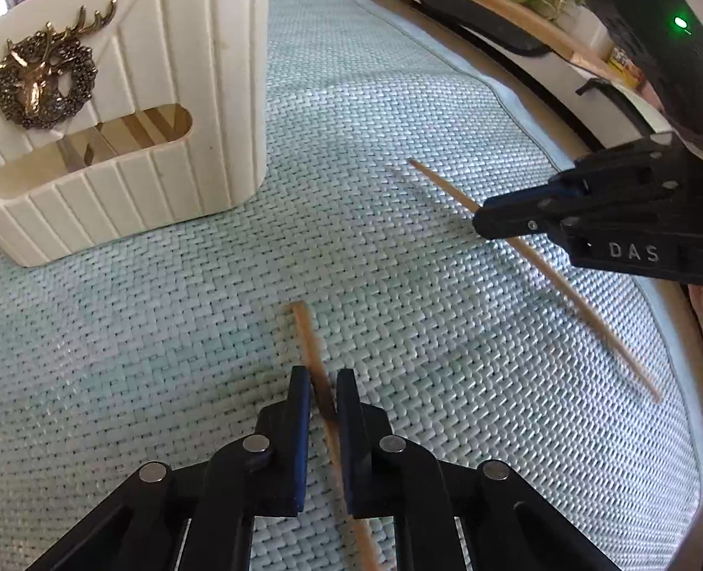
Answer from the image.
At which pixel can you see the white utensil holder, and how far away, in centimeters? (192, 98), 9.4 cm
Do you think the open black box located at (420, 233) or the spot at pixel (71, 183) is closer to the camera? Not in view
Is a woven green mat in the frame? (Y/N) Y
